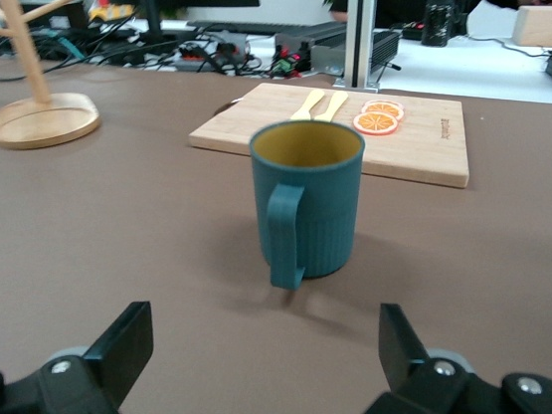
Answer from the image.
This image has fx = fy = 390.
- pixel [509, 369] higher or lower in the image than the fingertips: Lower.
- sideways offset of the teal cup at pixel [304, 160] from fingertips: 0.02 m right.
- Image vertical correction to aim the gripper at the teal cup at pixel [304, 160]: Up.
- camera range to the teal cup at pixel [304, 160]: 0.31 m.
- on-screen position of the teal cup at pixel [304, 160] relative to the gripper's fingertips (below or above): Above.
